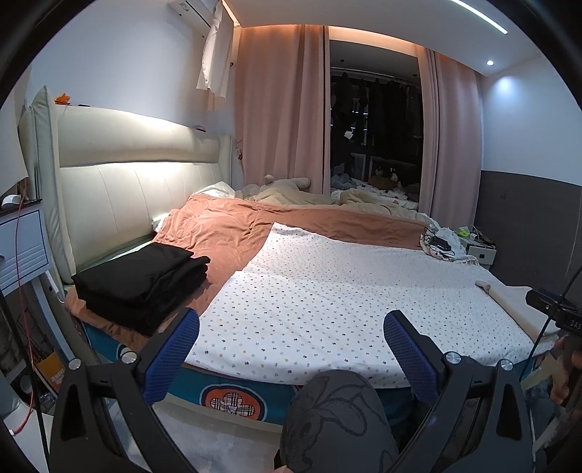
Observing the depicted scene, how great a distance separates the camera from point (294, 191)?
1.511 m

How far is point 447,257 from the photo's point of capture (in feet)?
3.031

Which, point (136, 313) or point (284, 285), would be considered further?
point (284, 285)

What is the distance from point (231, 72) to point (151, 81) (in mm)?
926

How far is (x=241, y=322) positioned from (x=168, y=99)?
4.538ft

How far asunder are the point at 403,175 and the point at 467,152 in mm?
902

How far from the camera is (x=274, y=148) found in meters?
1.803

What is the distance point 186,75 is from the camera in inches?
43.88

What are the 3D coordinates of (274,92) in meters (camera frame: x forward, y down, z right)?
(1.610, -1.312, -0.123)

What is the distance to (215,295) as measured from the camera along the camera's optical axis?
0.546m

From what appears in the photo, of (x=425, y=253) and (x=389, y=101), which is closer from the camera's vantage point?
(x=425, y=253)

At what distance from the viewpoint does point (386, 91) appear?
68.96 inches

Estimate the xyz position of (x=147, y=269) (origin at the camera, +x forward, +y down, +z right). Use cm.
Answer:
(43.1, 5.5, -31.9)

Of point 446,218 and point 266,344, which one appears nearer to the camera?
point 266,344

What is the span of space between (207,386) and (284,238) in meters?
0.799

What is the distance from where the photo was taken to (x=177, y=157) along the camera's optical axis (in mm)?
1187

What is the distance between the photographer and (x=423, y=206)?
164.8 centimetres

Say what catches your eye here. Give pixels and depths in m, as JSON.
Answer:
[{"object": "cream headboard", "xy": [127, 174], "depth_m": 0.759}, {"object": "rust-orange blanket", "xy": [226, 229], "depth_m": 0.994}]
